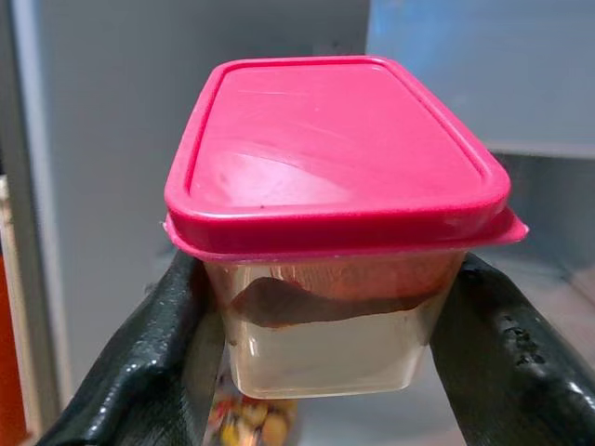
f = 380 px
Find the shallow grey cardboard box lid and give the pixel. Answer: can't see any shallow grey cardboard box lid
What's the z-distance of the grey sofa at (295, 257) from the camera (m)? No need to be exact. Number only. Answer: no grey sofa visible
